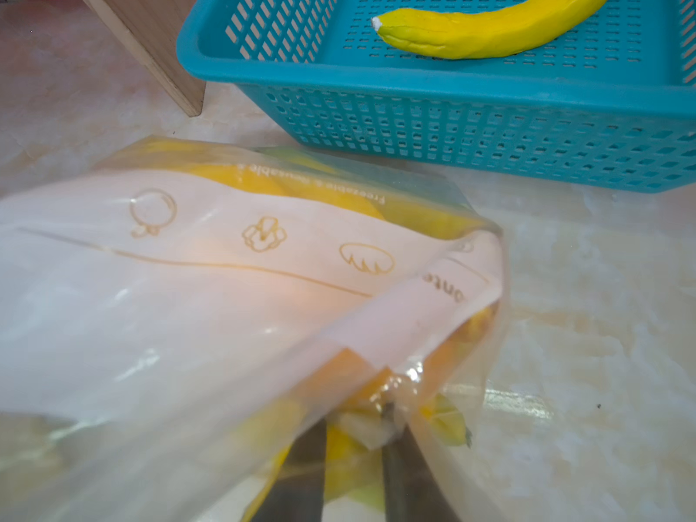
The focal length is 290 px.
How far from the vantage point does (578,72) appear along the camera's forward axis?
0.765 ft

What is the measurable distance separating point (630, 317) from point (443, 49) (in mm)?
227

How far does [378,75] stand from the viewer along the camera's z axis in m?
0.145

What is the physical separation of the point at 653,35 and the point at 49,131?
0.613 metres

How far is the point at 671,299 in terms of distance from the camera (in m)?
0.180

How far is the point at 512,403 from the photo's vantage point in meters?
0.179

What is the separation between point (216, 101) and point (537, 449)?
38.4 cm

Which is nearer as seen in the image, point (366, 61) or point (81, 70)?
point (366, 61)

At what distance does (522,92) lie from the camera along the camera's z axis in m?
0.122

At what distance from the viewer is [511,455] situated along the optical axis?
0.564 ft

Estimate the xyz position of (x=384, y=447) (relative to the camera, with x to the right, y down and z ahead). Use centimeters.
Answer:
(1.0, 4.8, 8.2)

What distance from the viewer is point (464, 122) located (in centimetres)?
16.5

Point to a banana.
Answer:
(348,451)

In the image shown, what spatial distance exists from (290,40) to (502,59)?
7.27 inches

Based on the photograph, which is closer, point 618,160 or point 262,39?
point 618,160

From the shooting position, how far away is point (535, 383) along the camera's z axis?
0.591 feet

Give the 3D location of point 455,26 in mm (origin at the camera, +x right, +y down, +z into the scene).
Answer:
(87, -177, 230)

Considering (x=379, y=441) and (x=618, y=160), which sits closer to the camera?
(x=379, y=441)
